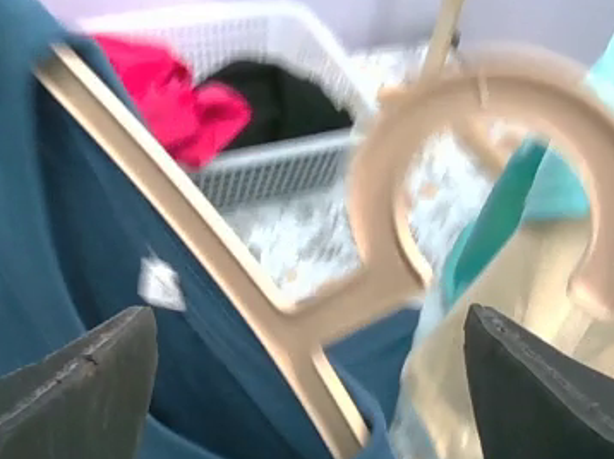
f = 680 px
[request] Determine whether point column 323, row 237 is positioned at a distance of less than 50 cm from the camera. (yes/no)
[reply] no
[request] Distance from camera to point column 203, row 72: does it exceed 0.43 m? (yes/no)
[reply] yes
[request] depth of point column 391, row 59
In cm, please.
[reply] 97.5 cm
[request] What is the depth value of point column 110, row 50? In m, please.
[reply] 0.715 m
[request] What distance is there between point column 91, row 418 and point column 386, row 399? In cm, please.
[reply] 50.3 cm
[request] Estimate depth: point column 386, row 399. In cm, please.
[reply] 58.5 cm
